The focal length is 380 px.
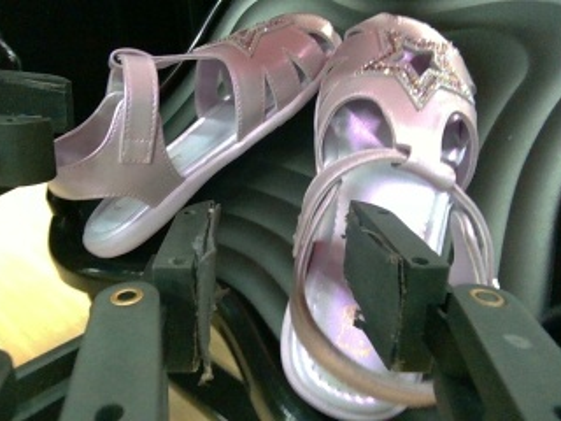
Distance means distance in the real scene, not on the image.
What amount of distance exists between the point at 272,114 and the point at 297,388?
0.129 meters

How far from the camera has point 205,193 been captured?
221mm

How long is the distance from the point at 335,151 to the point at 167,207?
0.087 metres

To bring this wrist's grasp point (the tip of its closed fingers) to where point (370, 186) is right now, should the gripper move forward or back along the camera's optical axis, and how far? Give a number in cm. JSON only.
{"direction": "forward", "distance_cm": 5.8}

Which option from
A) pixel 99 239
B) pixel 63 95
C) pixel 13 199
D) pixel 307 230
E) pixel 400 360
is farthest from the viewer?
pixel 13 199

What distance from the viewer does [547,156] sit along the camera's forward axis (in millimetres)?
180

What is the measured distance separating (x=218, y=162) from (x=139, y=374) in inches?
6.12

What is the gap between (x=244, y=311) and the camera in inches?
6.75

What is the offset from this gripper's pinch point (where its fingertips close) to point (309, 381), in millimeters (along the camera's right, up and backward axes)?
(11, -56, -27)

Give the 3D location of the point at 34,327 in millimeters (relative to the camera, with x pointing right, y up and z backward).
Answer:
(-200, -95, -292)

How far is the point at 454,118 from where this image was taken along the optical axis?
150 millimetres

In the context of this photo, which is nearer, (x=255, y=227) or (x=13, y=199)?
(x=255, y=227)

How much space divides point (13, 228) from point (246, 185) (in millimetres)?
322

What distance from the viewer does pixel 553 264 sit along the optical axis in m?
0.159

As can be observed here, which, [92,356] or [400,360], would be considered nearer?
[92,356]

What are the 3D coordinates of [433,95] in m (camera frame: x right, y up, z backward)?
(0.058, 0.044, -0.149)

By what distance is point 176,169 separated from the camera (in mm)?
184

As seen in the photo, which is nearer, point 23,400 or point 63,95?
point 23,400

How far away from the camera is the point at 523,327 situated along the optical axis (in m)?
0.062

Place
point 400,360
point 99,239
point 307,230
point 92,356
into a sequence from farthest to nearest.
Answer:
point 99,239 > point 307,230 > point 400,360 > point 92,356

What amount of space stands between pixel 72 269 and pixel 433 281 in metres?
0.193

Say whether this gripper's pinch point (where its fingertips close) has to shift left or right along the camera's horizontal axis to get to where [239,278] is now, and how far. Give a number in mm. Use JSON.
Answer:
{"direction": "left", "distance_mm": 20}

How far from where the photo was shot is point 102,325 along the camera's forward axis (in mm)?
59

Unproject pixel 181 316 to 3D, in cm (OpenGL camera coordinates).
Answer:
(-1.9, -2.1, -7.2)

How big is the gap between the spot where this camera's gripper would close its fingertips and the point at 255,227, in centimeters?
9.1

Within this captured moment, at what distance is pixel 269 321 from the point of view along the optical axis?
16.8 cm

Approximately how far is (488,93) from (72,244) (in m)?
0.242
